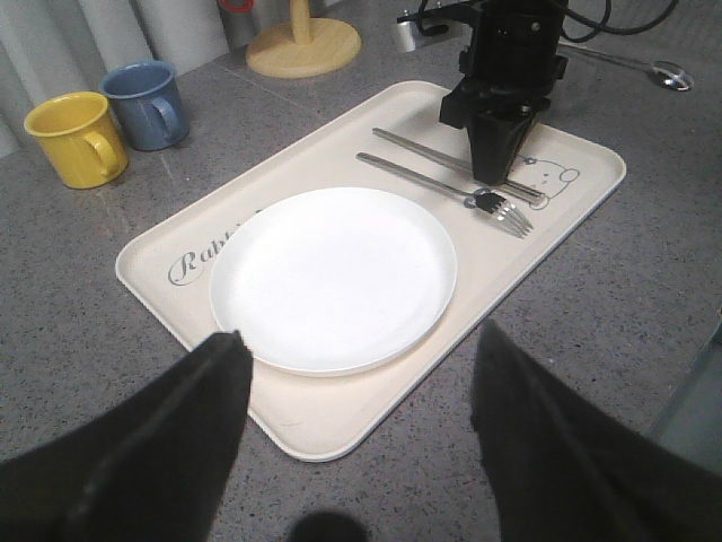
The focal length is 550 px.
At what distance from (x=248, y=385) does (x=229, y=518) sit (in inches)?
9.16

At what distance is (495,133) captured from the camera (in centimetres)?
44.0

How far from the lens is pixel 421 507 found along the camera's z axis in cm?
30.7

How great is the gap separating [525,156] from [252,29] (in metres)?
0.440

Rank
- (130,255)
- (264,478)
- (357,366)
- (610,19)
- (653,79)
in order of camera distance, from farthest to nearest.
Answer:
(610,19)
(653,79)
(130,255)
(357,366)
(264,478)

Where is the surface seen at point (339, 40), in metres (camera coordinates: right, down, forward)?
(-0.029, -0.264, 0.714)

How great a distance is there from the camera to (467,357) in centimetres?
37.2

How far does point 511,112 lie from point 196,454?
1.288 ft

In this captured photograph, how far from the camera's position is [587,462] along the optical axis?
0.075 metres

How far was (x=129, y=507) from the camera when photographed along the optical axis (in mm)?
74

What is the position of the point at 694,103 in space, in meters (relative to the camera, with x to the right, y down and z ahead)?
(0.331, -0.142, 0.555)

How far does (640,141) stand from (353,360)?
0.351 meters

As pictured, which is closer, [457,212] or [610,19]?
[457,212]

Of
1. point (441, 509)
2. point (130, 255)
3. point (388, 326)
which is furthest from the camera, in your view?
point (130, 255)

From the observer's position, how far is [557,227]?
0.448 meters

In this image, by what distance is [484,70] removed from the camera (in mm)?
422

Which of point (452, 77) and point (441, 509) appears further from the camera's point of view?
point (452, 77)

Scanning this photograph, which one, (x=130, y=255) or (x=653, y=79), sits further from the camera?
(x=653, y=79)

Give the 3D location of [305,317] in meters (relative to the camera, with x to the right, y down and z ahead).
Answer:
(-0.041, 0.052, 0.400)

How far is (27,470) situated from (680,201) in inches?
19.61

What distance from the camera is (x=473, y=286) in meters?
0.412

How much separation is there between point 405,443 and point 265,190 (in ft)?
0.908

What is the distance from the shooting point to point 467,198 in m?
0.481
